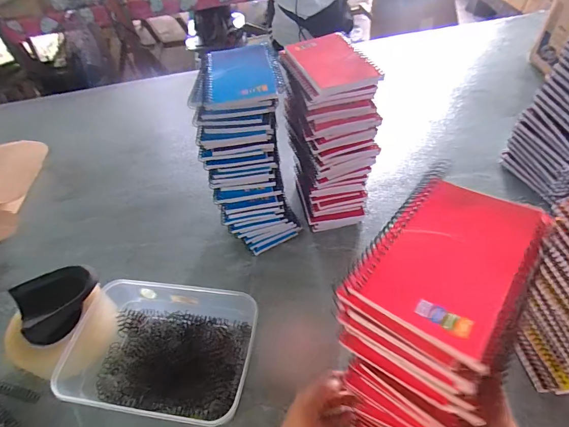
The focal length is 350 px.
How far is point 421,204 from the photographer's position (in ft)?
0.894

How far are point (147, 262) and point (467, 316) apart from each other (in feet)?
1.680

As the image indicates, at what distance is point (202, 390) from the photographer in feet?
1.472

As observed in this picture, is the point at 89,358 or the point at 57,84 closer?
the point at 89,358

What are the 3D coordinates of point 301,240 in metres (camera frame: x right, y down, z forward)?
(0.029, 0.048, 0.609)

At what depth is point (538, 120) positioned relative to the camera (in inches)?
23.81

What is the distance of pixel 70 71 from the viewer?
156.8 centimetres

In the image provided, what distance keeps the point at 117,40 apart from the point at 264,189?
2.052 metres

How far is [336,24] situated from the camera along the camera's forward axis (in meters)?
1.615

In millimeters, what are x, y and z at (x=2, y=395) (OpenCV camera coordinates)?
(-400, 259, 494)

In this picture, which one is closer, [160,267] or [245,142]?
[245,142]

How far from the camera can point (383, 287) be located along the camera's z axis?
8.88 inches

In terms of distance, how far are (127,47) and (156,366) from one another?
6.964ft

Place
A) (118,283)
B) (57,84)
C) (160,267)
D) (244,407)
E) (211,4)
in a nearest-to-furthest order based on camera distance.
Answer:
(244,407) → (118,283) → (160,267) → (57,84) → (211,4)

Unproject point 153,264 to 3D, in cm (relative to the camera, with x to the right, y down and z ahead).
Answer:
(-22.1, 8.6, 58.7)

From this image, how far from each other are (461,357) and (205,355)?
36.9 centimetres

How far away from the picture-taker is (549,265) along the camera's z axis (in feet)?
1.290

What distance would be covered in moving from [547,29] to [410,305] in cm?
104.1

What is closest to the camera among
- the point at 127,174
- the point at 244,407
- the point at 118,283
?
the point at 244,407

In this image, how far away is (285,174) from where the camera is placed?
0.677 meters

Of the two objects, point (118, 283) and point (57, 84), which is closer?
point (118, 283)

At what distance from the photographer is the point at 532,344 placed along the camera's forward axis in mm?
431

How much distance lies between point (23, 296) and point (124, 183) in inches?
14.10
